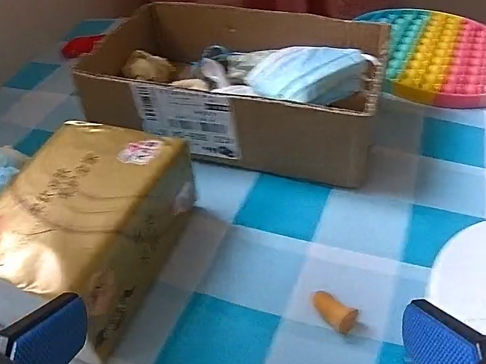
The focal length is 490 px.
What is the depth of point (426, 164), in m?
0.359
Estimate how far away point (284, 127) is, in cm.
32.2
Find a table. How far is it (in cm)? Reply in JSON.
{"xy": [284, 197], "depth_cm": 34.1}
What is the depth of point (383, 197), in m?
0.336
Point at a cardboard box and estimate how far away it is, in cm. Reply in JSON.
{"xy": [264, 138], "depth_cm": 33.5}
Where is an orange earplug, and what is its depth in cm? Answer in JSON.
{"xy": [335, 312], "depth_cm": 25.6}
